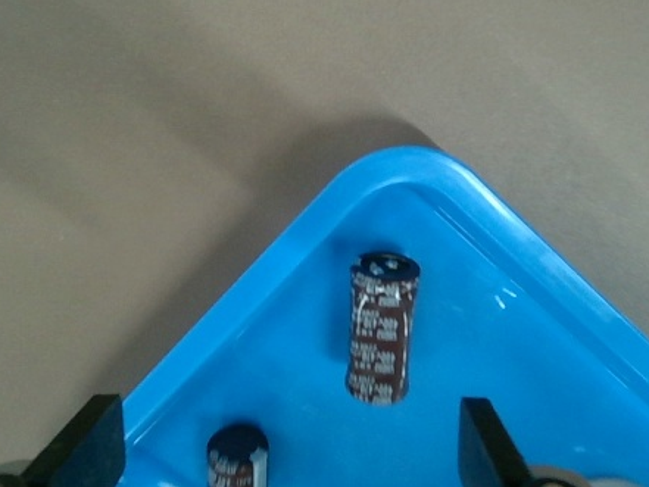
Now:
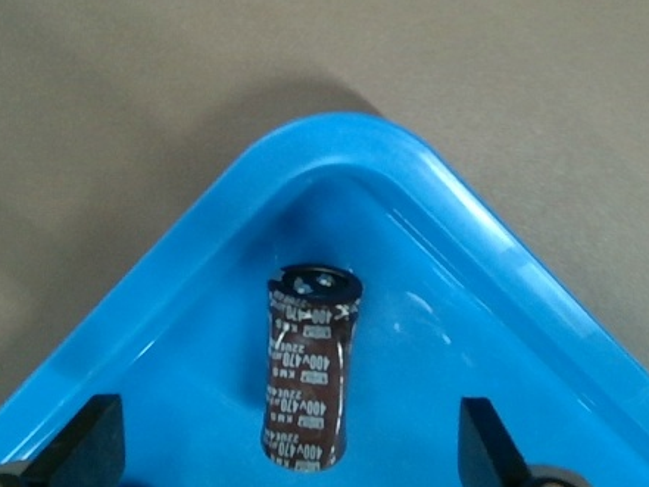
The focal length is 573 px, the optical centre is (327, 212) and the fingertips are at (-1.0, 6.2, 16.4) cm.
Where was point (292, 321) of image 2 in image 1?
[370, 294]
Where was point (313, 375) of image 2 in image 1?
[386, 333]
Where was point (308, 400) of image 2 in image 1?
[382, 352]
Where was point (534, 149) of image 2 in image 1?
[548, 161]
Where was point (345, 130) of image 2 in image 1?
[407, 158]
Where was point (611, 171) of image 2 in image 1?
[609, 176]
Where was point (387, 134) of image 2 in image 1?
[438, 160]
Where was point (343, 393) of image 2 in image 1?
[407, 347]
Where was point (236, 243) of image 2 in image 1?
[327, 242]
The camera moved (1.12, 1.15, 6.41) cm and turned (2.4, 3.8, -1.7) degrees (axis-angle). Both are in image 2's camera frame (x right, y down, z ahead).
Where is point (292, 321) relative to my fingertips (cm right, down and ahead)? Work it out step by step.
In image 1: (370, 294)
Lens distortion: small
With the camera's turn undone = (370, 294) rotated by (-2.4, -3.8, 1.7) degrees = (329, 319)
Shift in x = 329 - 292 = 37 px
Pixels from centre = 329 - 327 = 2 px
Depth = (focal length * move right - pixels from centre * move ahead) / shift = (573 * 1.12 - 2 * 6.41) / 37 = (641.76 - 12.82) / 37 = 628.94 / 37 = 17.0 cm
Right of the camera = (x - centre x) * depth / focal length = (292 - 327) * 17.0 / 573 = -1.0 cm
Down from the camera = (y - centre y) * depth / focal length = (321 - 212) * 17.0 / 573 = 3.2 cm
From the fingertips = (right, down, depth) - fingertips = (-1.0, 3.2, 17.0) - (-1.0, 6.2, 16.4) = (0.0, -3.0, 0.6) cm
Between the fingers? no
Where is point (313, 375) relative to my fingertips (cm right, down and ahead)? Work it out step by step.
In image 1: (386, 333)
Lens distortion: small
With the camera's turn undone = (386, 333) rotated by (-2.4, -3.8, 1.7) degrees = (344, 359)
Shift in x = 344 - 313 = 31 px
Pixels from centre = 344 - 327 = 17 px
Depth = (focal length * move right - pixels from centre * move ahead) / shift = (573 * 1.12 - 17 * 6.41) / 31 = (641.76 - 108.97) / 31 = 532.79 / 31 = 17.2 cm
Right of the camera = (x - centre x) * depth / focal length = (313 - 327) * 17.2 / 573 = -0.4 cm
Down from the camera = (y - centre y) * depth / focal length = (375 - 212) * 17.2 / 573 = 4.9 cm
From the fingertips = (right, down, depth) - fingertips = (-0.4, 4.9, 17.2) - (-1.0, 6.2, 16.4) = (0.6, -1.3, 0.8) cm
Between the fingers? maybe
